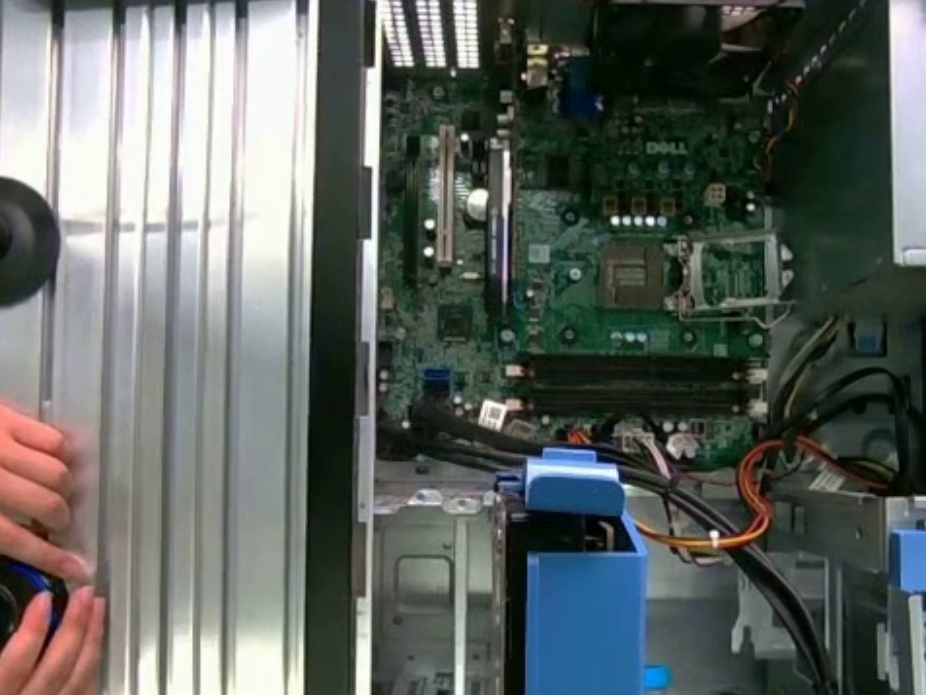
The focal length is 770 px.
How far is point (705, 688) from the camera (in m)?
0.49
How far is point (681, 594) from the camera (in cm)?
49.2
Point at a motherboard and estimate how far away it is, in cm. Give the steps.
Pixel: (578, 269)
Opposite edges: (575, 433), (584, 95)
Size in the image = sqrt((584 - 575)**2 + (433 - 95)**2) = 338 px
Actual size ~ 21.2 cm
Depth = focal length * actual size / size in the image = 770 * 21.2 / 338 = 48.3 cm
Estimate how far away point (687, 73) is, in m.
0.41
